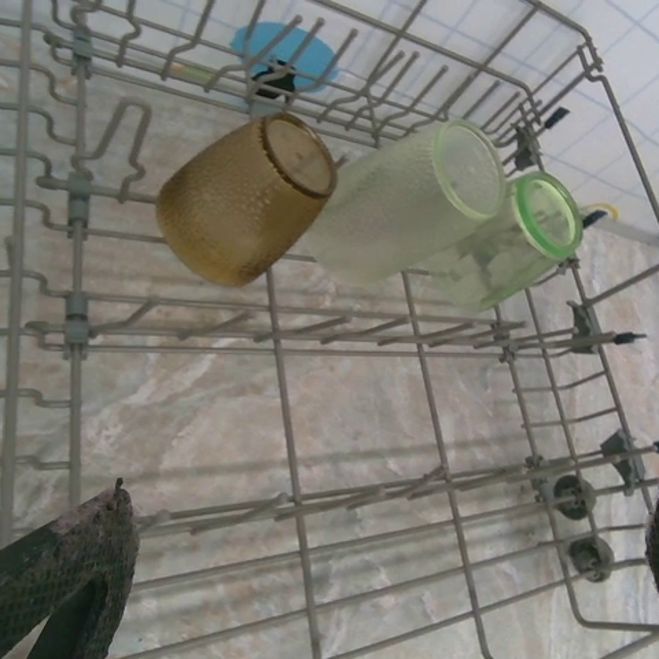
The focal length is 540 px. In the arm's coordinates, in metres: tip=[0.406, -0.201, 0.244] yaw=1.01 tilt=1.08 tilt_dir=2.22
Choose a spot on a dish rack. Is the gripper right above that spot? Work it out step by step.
Dish rack: at (78, 305)
Going straight down, the gripper lands at: (138, 584)
Error right in the picture ~ -0.061 m
Error up in the picture ~ 0.127 m
Picture right, in the arm's axes = (cos(yaw), sin(yaw)) = (cos(1.01), sin(1.01)) = (0.532, 0.847)
Picture up, in the arm's axes = (-sin(yaw), cos(yaw)) = (-0.847, 0.532)
Move = error right * picture right + error up * picture up = -0.061 * (0.532, 0.847) + 0.127 * (-0.847, 0.532) = (-0.140, 0.016) m
New position = tip + move = (0.406, -0.201) + (-0.140, 0.016) = (0.266, -0.185) m
Length of the move = sqrt((-0.140)**2 + 0.016**2) = 0.141 m
Lined up (within 0.02 m)? 0.141 >= 0.02, so no
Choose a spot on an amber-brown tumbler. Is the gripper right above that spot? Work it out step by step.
Amber-brown tumbler: at (234, 209)
Going straight down, the gripper lands at: (138, 584)
Error right in the picture ~ -0.007 m, ignoring height (the point only appears right of the landing spot because of the viewpoint)
Error up in the picture ~ 0.163 m
Picture right, in the arm's axes = (cos(yaw), sin(yaw)) = (cos(1.01), sin(1.01)) = (0.532, 0.847)
Picture up, in the arm's axes = (-sin(yaw), cos(yaw)) = (-0.847, 0.532)
Move = error right * picture right + error up * picture up = -0.007 * (0.532, 0.847) + 0.163 * (-0.847, 0.532) = (-0.142, 0.081) m
New position = tip + move = (0.406, -0.201) + (-0.142, 0.081) = (0.264, -0.120) m
Length of the move = sqrt((-0.142)**2 + 0.081**2) = 0.163 m
Lined up (within 0.02 m)? 0.163 >= 0.02, so no
